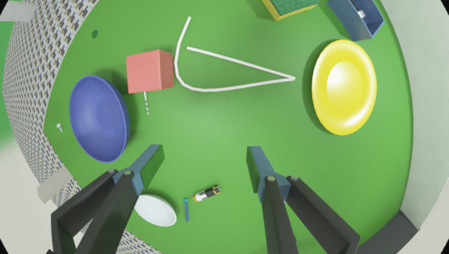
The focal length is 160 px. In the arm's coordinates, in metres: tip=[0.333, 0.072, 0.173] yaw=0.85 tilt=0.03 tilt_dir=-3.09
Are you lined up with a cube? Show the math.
Cube: at (150, 71)
Where the gripper would land: (215, 113)
Offset right in the picture ~ -0.088 m
Offset up in the picture ~ 0.074 m
Picture right, in the arm's axes = (cos(yaw), sin(yaw)) = (cos(0.85), sin(0.85)) = (0.660, 0.751)
Picture up, in the arm's axes = (-sin(yaw), cos(yaw)) = (-0.751, 0.660)
Move = offset right * picture right + offset up * picture up = -0.088 * (0.660, 0.751) + 0.074 * (-0.751, 0.660) = (-0.114, -0.017) m
New position = tip + move = (0.333, 0.072) + (-0.114, -0.017) = (0.219, 0.055) m
Length of the move = sqrt((-0.114)**2 + (-0.017)**2) = 0.115 m
Lined up (within 0.02 m)? 0.115 >= 0.02, so no
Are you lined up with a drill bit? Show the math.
Drill bit: at (146, 102)
Where the gripper would land: (215, 113)
Offset right in the picture ~ -0.129 m
Offset up in the picture ~ 0.021 m
Picture right, in the arm's axes = (cos(yaw), sin(yaw)) = (cos(0.85), sin(0.85)) = (0.660, 0.751)
Picture up, in the arm's axes = (-sin(yaw), cos(yaw)) = (-0.751, 0.660)
Move = offset right * picture right + offset up * picture up = -0.129 * (0.660, 0.751) + 0.021 * (-0.751, 0.660) = (-0.101, -0.083) m
New position = tip + move = (0.333, 0.072) + (-0.101, -0.083) = (0.232, -0.011) m
Length of the move = sqrt((-0.101)**2 + (-0.083)**2) = 0.131 m
Lined up (within 0.02 m)? 0.131 >= 0.02, so no
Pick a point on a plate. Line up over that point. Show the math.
Plate: at (343, 87)
Where the gripper would land: (215, 113)
Offset right in the picture ~ 0.254 m
Offset up in the picture ~ 0.064 m
Picture right, in the arm's axes = (cos(yaw), sin(yaw)) = (cos(0.85), sin(0.85)) = (0.660, 0.751)
Picture up, in the arm's axes = (-sin(yaw), cos(yaw)) = (-0.751, 0.660)
Move = offset right * picture right + offset up * picture up = 0.254 * (0.660, 0.751) + 0.064 * (-0.751, 0.660) = (0.120, 0.233) m
New position = tip + move = (0.333, 0.072) + (0.120, 0.233) = (0.453, 0.305) m
Length of the move = sqrt(0.120**2 + 0.233**2) = 0.262 m
Lined up to begin with (within 0.02 m)? 0.262 >= 0.02, so no
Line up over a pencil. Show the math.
Pencil: at (186, 209)
Where the gripper would land: (215, 113)
Offset right in the picture ~ -0.074 m
Offset up in the picture ~ -0.234 m
Picture right, in the arm's axes = (cos(yaw), sin(yaw)) = (cos(0.85), sin(0.85)) = (0.660, 0.751)
Picture up, in the arm's axes = (-sin(yaw), cos(yaw)) = (-0.751, 0.660)
Move = offset right * picture right + offset up * picture up = -0.074 * (0.660, 0.751) + (-0.234) * (-0.751, 0.660) = (0.127, -0.210) m
New position = tip + move = (0.333, 0.072) + (0.127, -0.210) = (0.460, -0.138) m
Length of the move = sqrt(0.127**2 + (-0.210)**2) = 0.245 m
Lined up to begin with (within 0.02 m)? 0.245 >= 0.02, so no
